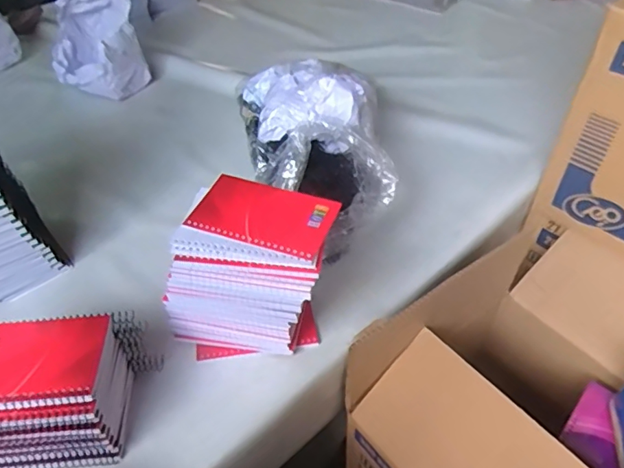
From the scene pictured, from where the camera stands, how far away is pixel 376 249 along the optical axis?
2.104ft

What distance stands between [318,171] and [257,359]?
0.25m

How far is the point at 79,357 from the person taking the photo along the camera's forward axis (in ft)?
1.36

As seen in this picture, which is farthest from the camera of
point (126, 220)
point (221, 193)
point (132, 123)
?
point (132, 123)

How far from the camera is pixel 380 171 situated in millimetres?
591

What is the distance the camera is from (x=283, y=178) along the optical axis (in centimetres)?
60.6

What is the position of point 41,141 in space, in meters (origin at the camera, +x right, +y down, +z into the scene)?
(-0.433, -0.148, 0.775)

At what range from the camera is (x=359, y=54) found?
102.2cm

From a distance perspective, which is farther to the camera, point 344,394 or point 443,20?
point 443,20

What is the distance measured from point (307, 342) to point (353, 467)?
26.0 centimetres

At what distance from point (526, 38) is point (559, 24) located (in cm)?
7.4

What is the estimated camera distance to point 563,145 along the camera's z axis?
0.67m

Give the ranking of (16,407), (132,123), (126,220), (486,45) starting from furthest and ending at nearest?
(486,45)
(132,123)
(126,220)
(16,407)

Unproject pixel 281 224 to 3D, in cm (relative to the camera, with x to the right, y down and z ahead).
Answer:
(-2.9, -0.9, 46.5)

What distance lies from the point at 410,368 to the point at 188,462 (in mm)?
279

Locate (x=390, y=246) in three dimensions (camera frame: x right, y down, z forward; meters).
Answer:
(0.099, 0.016, 0.646)

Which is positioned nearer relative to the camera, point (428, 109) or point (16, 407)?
point (16, 407)

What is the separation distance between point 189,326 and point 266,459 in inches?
6.48

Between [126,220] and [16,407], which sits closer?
[16,407]

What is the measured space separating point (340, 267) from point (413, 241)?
0.11 meters

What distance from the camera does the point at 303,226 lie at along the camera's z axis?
1.513ft

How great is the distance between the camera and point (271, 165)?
0.64 metres

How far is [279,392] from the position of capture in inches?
19.76
